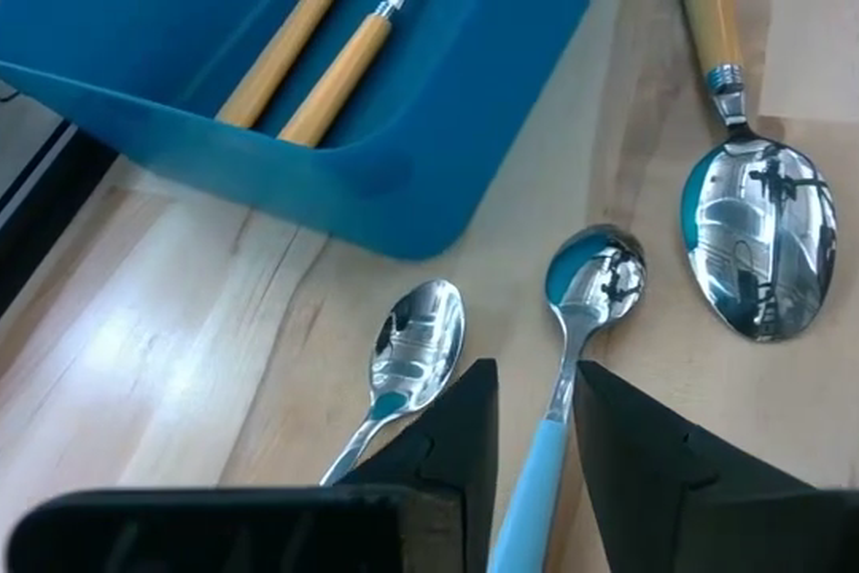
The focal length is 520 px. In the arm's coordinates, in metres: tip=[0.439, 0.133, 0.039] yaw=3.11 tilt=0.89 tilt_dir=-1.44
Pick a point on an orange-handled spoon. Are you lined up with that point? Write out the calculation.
Orange-handled spoon: at (756, 239)
Spot straight below the gripper: (555, 426)
Error right in the picture ≈ 0.062 m
Error up in the picture ≈ 0.050 m
Picture right, in the arm's axes = (cos(yaw), sin(yaw)) = (cos(3.11), sin(3.11)) = (-1.000, 0.032)
Picture up, in the arm's axes = (-sin(yaw), cos(yaw)) = (-0.032, -1.000)
Move = error right × picture right + error up × picture up = 0.062 × (-1.000, 0.032) + 0.050 × (-0.032, -1.000) = (-0.064, -0.048) m
New position = tip + move = (0.439, 0.133) + (-0.064, -0.048) = (0.375, 0.085) m
Distance to move = √((-0.064)² + (-0.048)²) = 0.080 m
Lined up (within 0.02 m)? 0.080 ≥ 0.02, so no
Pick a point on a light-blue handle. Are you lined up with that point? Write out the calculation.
Light-blue handle: at (530, 500)
Spot straight below the gripper: (555, 426)
Error right in the picture ≈ -0.007 m
Error up in the picture ≈ -0.019 m
Picture right, in the arm's axes = (cos(yaw), sin(yaw)) = (cos(3.11), sin(3.11)) = (-1.000, 0.032)
Picture up, in the arm's axes = (-sin(yaw), cos(yaw)) = (-0.032, -1.000)
Move = error right × picture right + error up × picture up = -0.007 × (-1.000, 0.032) + (-0.019) × (-0.032, -1.000) = (0.008, 0.019) m
New position = tip + move = (0.439, 0.133) + (0.008, 0.019) = (0.447, 0.152) m
Distance to move = √(0.008² + 0.019²) = 0.021 m
Lined up (within 0.02 m)? 0.021 ≥ 0.02, so no
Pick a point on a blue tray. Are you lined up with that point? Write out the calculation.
Blue tray: at (376, 177)
Spot straight below the gripper: (555, 426)
Error right in the picture ≈ -0.037 m
Error up in the picture ≈ 0.050 m
Picture right, in the arm's axes = (cos(yaw), sin(yaw)) = (cos(3.11), sin(3.11)) = (-1.000, 0.032)
Picture up, in the arm's axes = (-sin(yaw), cos(yaw)) = (-0.032, -1.000)
Move = error right × picture right + error up × picture up = -0.037 × (-1.000, 0.032) + 0.050 × (-0.032, -1.000) = (0.035, -0.051) m
New position = tip + move = (0.439, 0.133) + (0.035, -0.051) = (0.474, 0.082) m
Distance to move = √(0.035² + (-0.051)²) = 0.062 m
Lined up (within 0.02 m)? 0.062 ≥ 0.02, so no
